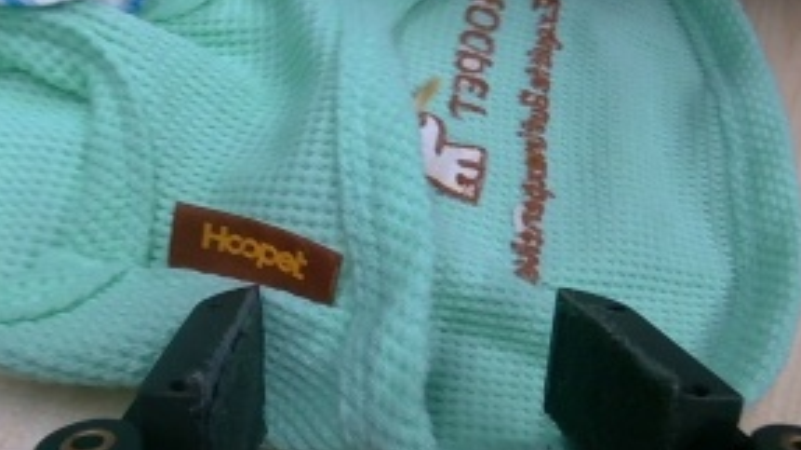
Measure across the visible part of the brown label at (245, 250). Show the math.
Real span ~ 2.9 cm
Opposite edges: (172, 233), (337, 273)
Span in the image = sqrt((337 - 172)**2 + (273 - 233)**2) = 170 px
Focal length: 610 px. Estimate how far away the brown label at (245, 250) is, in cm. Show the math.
Depth = focal length * real span / span in the image = 610 * 2.9 / 170 = 10.4 cm
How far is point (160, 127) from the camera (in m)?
0.104
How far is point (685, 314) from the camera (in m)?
0.115
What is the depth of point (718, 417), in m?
0.064
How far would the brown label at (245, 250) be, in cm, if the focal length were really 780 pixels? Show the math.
Depth = focal length * real span / span in the image = 780 * 2.9 / 170 = 13.3 cm
